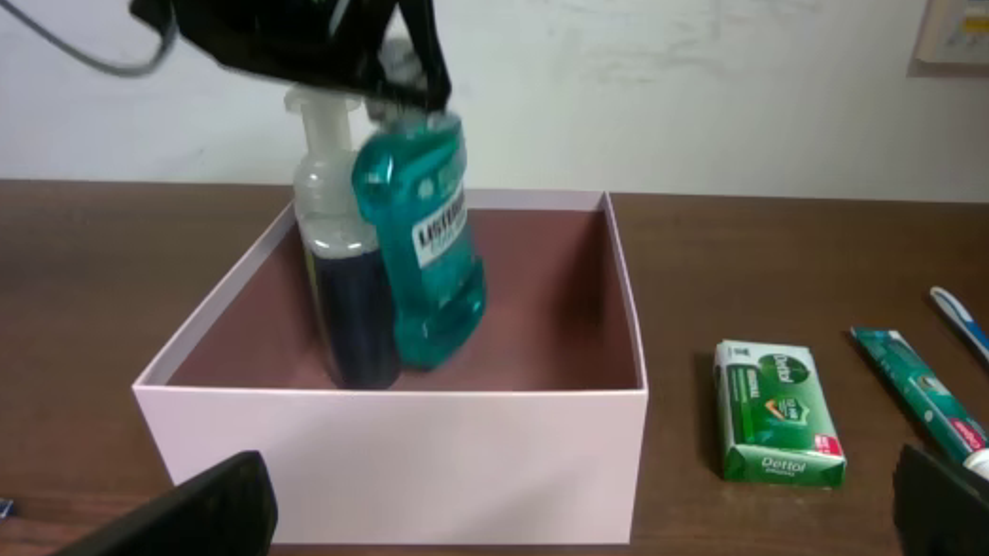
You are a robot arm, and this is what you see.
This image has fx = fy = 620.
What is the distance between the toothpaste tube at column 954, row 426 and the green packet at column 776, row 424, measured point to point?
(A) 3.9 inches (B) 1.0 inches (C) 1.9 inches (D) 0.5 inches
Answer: (A)
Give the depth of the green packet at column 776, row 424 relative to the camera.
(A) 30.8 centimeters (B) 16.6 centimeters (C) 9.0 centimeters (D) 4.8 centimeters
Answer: (A)
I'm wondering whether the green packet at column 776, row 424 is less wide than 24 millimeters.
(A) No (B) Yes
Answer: (A)
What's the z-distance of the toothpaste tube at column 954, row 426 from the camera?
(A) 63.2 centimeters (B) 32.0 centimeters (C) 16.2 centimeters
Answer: (B)
